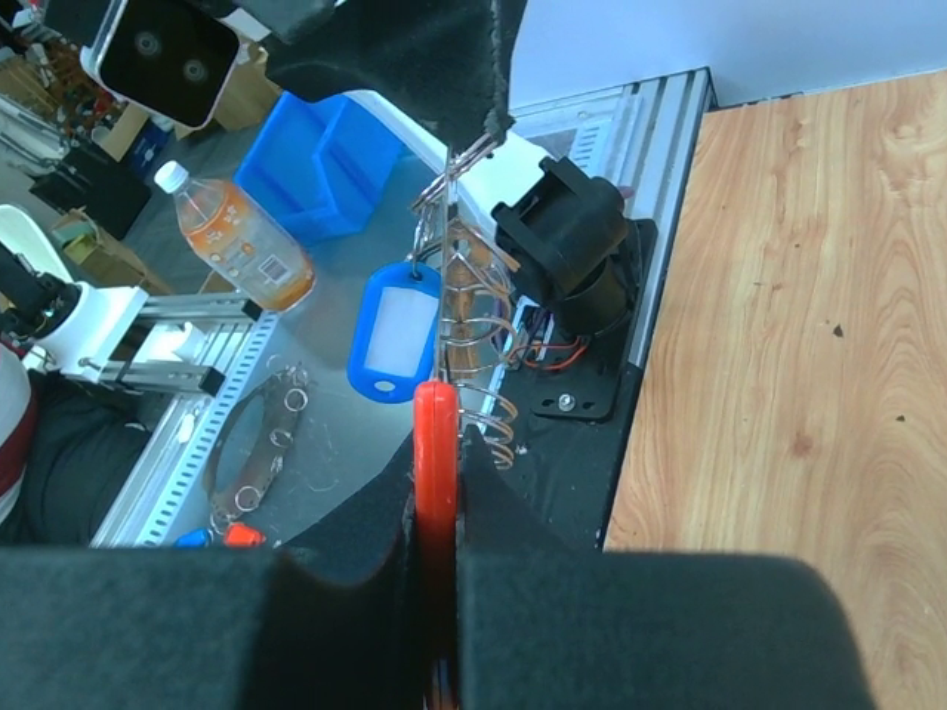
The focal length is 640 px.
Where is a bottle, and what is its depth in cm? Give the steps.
Position in the image: (238, 240)
Endpoints: (162, 169), (301, 299)
Size in the image = √((301 - 162)² + (299 - 169)²) = 190 px
Real size ≈ 20.2 cm
Distance from the camera = focal length · real size / size in the image = 640 · 20.2 / 190 = 68.0 cm
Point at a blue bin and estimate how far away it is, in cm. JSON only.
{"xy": [335, 139], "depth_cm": 74.2}
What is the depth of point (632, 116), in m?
0.669
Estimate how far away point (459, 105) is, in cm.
15.7
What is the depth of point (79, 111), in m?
3.916
